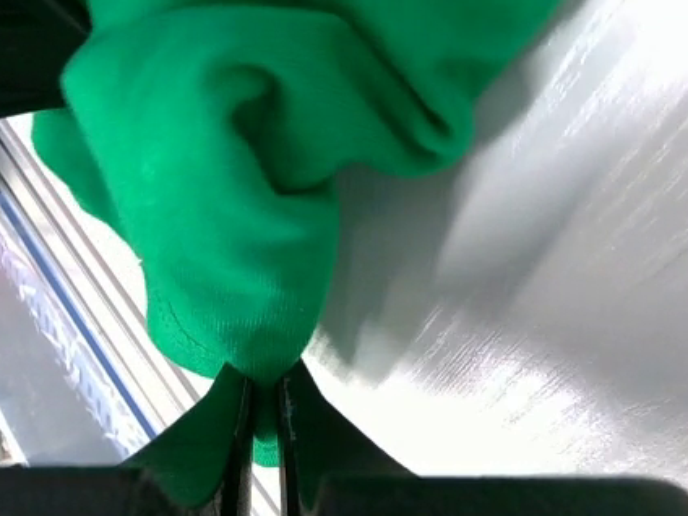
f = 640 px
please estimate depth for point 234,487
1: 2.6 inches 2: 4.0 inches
1
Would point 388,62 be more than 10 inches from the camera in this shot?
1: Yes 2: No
2
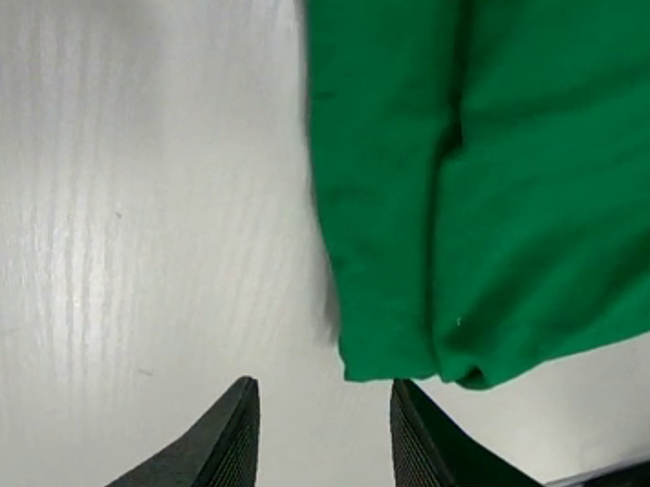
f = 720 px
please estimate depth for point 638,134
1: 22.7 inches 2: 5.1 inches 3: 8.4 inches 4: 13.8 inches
3
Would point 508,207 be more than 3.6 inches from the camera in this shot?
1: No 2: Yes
2
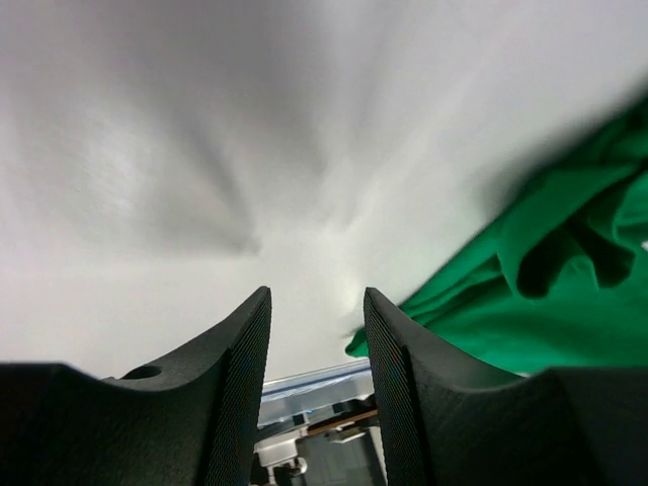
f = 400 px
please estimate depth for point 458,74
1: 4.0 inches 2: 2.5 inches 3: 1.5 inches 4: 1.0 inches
1
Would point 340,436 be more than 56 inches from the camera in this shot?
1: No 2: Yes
2
